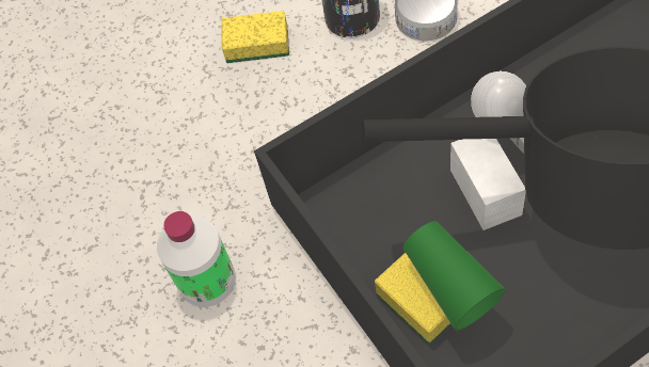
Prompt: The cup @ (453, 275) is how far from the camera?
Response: 901 millimetres, roughly.

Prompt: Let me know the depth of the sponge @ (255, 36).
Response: Somewhere near 1187 millimetres.

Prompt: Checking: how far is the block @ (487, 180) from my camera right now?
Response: It's about 998 millimetres away.

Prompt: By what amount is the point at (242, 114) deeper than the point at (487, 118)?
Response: Roughly 285 millimetres.

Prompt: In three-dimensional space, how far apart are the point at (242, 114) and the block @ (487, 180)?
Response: Around 345 millimetres, point to point.

